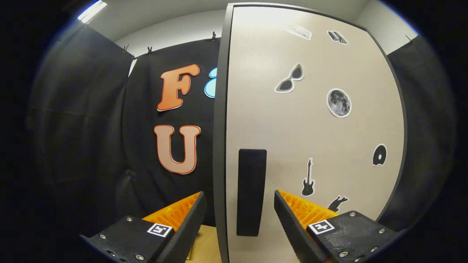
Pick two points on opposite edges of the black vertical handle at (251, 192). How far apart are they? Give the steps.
Physical size ≈ 3.5 cm
Edges: (237, 192), (264, 193)
Apparent size = √((264 − 237)² + (193 − 192)²) = 27 px
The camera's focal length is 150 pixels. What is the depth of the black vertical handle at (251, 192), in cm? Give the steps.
Distance from the camera = focal length × physical size ÷ apparent size = 150 × 3.5 ÷ 27 = 19.4 cm
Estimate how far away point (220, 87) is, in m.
0.191
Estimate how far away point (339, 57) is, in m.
0.179
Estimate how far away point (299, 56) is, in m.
0.186
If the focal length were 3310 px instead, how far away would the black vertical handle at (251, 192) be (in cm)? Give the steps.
Distance from the camera = focal length × physical size ÷ apparent size = 3310 × 3.5 ÷ 27 = 429.1 cm
